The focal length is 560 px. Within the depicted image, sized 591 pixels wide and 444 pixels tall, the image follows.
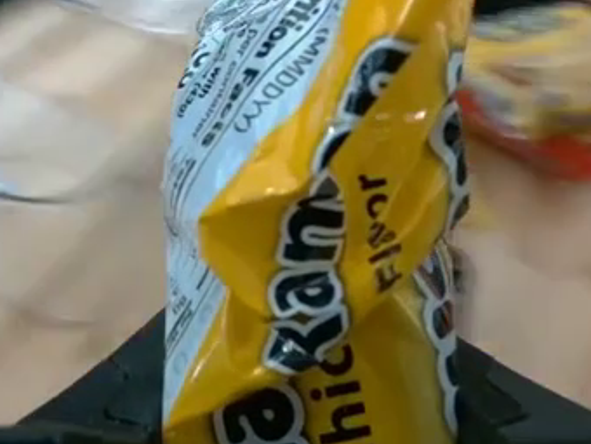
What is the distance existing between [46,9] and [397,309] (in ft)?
1.67

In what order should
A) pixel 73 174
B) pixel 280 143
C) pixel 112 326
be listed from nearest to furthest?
pixel 280 143 < pixel 112 326 < pixel 73 174

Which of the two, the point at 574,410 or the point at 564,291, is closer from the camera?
the point at 574,410

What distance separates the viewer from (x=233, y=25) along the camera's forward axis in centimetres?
8.0

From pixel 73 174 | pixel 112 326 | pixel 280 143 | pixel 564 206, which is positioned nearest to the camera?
pixel 280 143

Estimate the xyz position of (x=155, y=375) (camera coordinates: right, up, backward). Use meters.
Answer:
(-0.018, -0.019, -0.069)

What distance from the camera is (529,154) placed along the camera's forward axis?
1.351 ft

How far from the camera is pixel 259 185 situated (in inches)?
2.38

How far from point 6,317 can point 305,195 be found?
269 mm

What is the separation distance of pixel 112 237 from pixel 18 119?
0.13 meters

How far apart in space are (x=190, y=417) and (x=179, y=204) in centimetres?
2.5

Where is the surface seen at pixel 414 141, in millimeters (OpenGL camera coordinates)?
(13, 9, -63)

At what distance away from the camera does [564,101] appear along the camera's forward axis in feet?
1.25

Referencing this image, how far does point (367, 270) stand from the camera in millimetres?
62

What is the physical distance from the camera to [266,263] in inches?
2.39

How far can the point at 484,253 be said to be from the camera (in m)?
0.36

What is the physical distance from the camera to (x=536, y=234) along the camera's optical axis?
0.38 m

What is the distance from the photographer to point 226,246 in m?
0.06

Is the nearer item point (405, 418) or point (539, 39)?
point (405, 418)

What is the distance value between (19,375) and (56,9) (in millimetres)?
350

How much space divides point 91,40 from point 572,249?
0.39 metres

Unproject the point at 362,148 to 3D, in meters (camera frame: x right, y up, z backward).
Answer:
(0.007, 0.008, -0.061)

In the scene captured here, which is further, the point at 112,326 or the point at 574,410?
the point at 112,326
